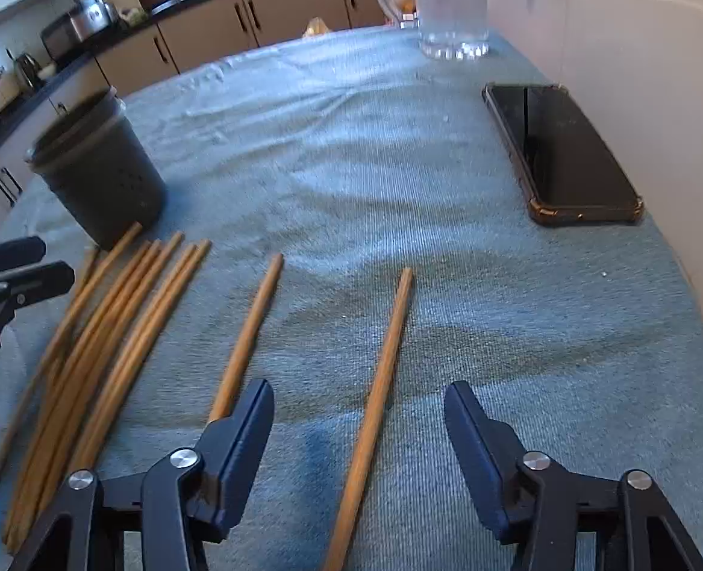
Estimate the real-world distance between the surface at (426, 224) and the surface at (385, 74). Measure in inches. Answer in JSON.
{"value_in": 8.4}
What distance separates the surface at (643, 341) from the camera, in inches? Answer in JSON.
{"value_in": 5.3}
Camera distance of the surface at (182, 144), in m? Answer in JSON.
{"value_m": 0.314}
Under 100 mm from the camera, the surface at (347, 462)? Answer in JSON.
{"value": false}
